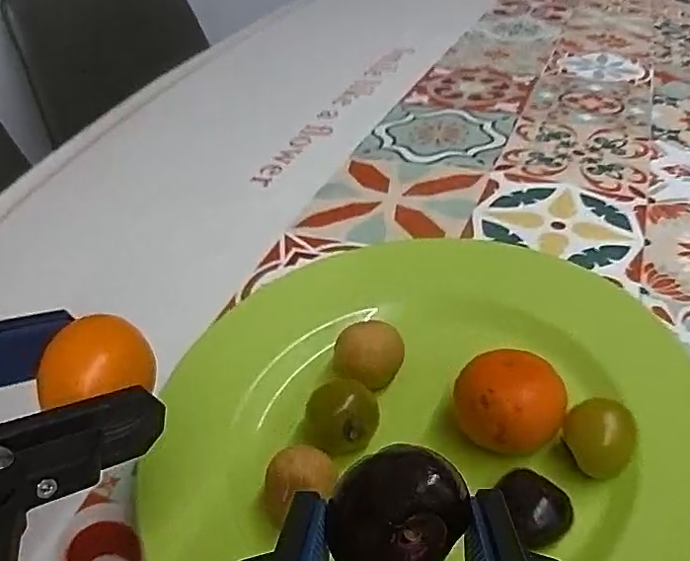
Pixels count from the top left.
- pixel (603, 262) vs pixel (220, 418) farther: pixel (603, 262)
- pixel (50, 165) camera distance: 49.5 cm
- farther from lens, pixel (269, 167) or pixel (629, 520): pixel (269, 167)
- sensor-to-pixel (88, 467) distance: 12.0 cm
